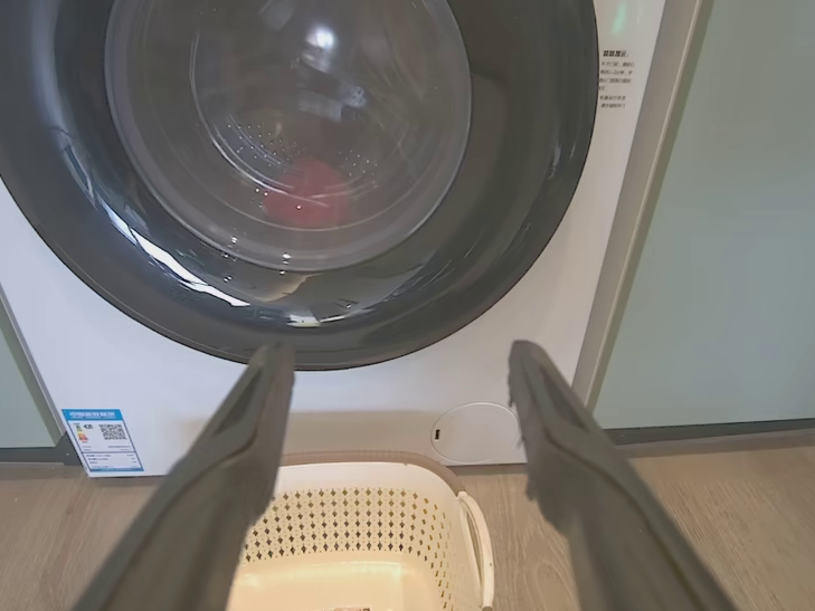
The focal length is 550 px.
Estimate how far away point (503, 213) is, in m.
0.479
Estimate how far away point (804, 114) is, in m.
0.491
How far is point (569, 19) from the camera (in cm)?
39.7
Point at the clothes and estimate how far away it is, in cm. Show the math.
Pixel: (309, 191)
Edge pixels: (281, 185), (349, 208)
Span in pixels = sqrt((349 - 281)^2 + (208 - 185)^2) = 72 px
Actual span: about 6.6 cm
Depth = focal length * actual span / span in pixels = 550 * 6.6 / 72 = 50.4 cm
